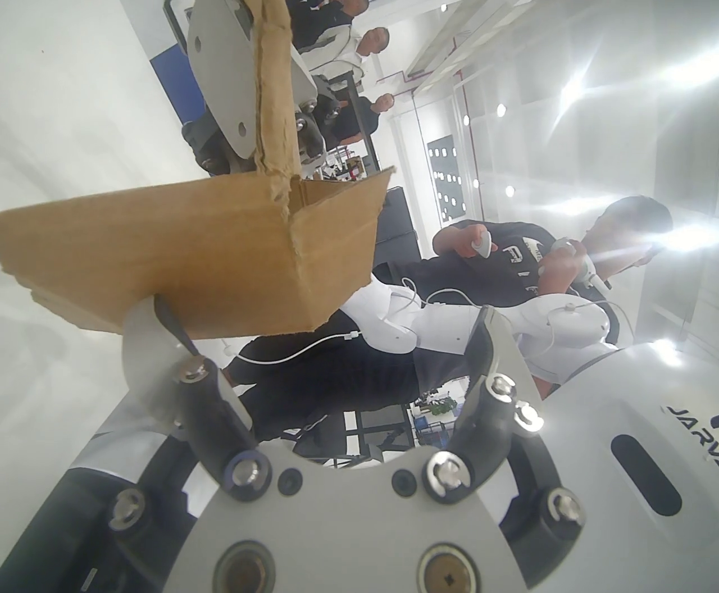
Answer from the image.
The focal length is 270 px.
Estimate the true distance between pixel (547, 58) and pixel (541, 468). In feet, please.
21.6

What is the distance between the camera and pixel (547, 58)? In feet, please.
13.5

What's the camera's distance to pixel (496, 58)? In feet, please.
16.3

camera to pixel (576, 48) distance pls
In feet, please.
11.9

